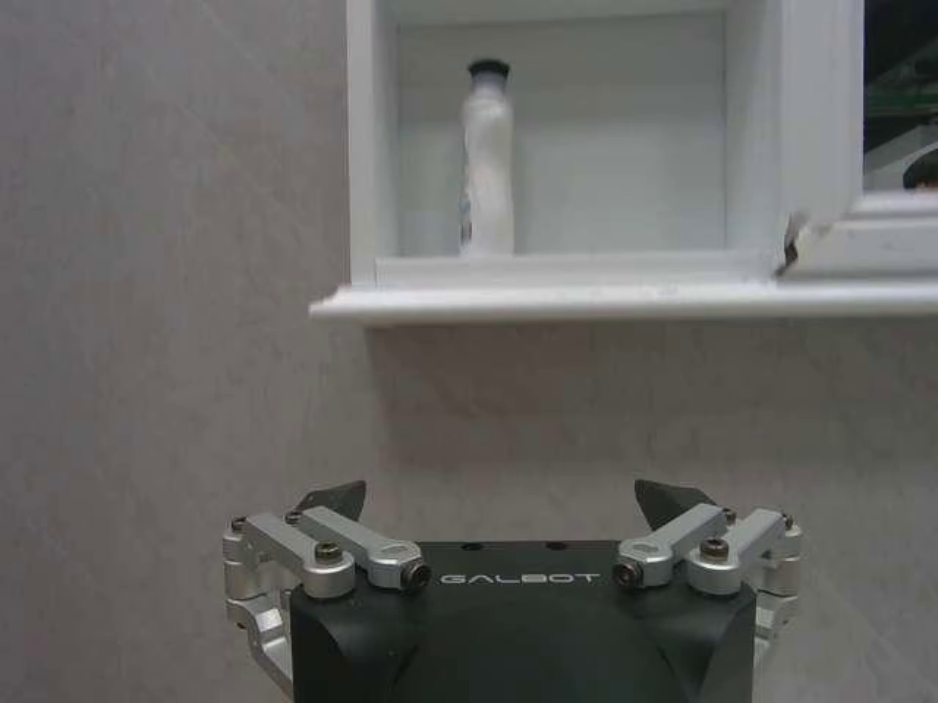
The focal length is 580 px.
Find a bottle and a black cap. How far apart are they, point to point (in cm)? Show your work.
Bottle: pixel (487, 208), depth ≈ 41.4 cm
Black cap: pixel (479, 66), depth ≈ 42.2 cm
Difference in the image plane ≈ 10.7 cm
Depth difference = 42.2 − 41.4 = 0.8 cm
Total distance = √(difference in the image plane² + depth difference²) = √(10.7² + 0.8²) = 10.7 cm
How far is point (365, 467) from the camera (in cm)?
50.4
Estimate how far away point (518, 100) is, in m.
0.478
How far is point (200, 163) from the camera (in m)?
0.509
